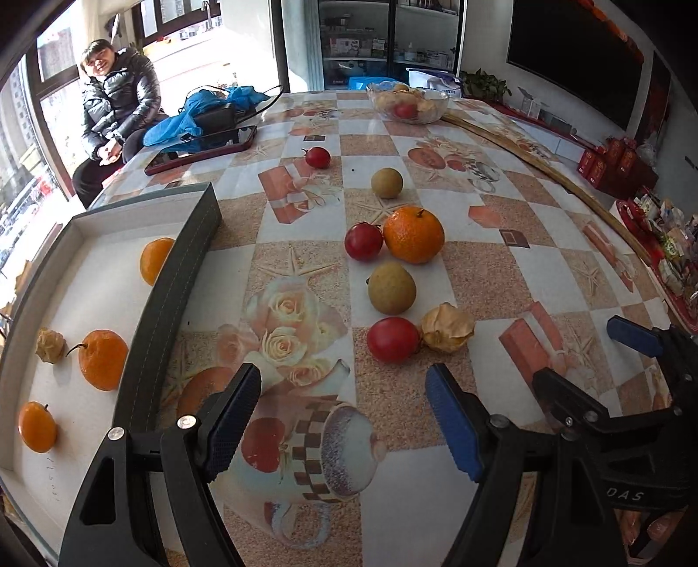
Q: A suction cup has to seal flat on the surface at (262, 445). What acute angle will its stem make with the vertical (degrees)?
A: ~2 degrees
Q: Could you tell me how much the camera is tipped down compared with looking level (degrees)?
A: ~53 degrees
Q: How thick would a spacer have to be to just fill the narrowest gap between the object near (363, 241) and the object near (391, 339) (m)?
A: ~0.048 meters
